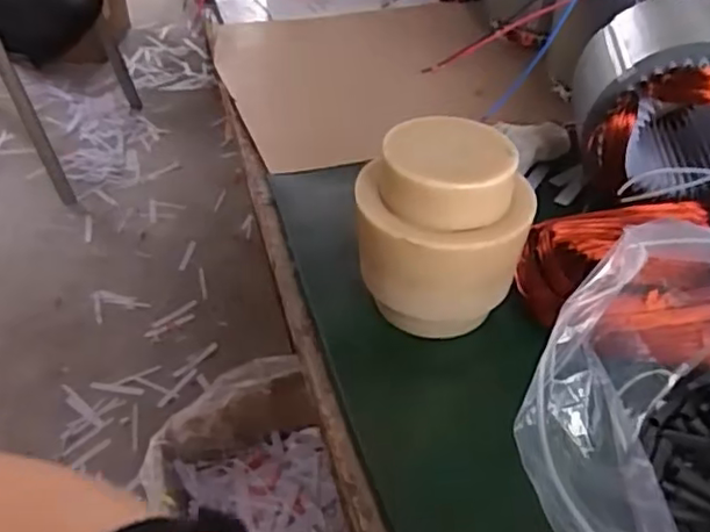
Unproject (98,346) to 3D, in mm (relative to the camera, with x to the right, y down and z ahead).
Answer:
(-577, 182, 1634)

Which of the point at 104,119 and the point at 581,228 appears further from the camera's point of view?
the point at 104,119

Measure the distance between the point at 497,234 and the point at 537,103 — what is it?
0.455 m

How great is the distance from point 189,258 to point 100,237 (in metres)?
0.301

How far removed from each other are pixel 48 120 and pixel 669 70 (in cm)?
231.1

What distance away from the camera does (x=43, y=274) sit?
1.836 metres

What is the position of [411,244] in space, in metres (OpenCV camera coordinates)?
(0.034, -0.013, 0.424)

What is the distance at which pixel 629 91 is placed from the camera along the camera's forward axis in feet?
1.791

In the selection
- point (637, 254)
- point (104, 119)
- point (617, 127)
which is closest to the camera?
point (637, 254)

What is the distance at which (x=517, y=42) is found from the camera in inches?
36.62

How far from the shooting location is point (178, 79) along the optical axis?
2739 millimetres

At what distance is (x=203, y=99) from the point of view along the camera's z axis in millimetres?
2593

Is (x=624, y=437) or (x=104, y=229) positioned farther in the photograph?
(x=104, y=229)

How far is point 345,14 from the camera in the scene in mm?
997

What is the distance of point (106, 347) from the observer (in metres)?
1.630

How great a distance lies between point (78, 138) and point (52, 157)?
17.8 cm

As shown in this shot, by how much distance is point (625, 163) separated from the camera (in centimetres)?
56.1

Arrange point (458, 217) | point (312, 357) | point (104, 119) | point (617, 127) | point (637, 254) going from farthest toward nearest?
1. point (104, 119)
2. point (617, 127)
3. point (312, 357)
4. point (458, 217)
5. point (637, 254)

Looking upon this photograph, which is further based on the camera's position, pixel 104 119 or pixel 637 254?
pixel 104 119

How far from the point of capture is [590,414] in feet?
1.272

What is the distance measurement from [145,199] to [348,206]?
1590mm

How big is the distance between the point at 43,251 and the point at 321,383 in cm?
166.5

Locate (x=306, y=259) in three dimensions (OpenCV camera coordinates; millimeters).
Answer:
(-39, -5, 567)
